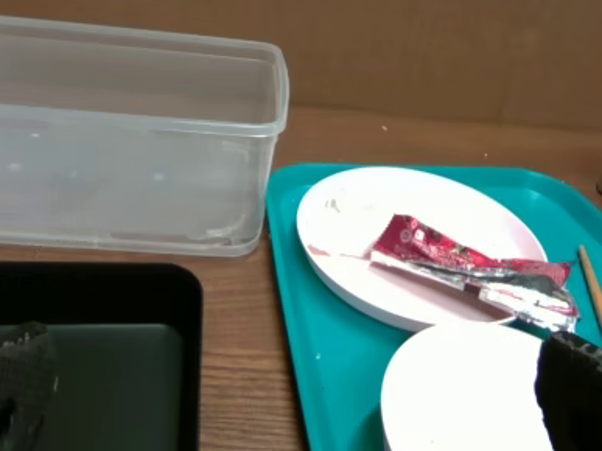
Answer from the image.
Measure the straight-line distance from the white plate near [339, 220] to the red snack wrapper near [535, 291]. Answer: 149 millimetres or so.
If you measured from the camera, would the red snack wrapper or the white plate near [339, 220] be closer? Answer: Pretty sure it's the red snack wrapper.
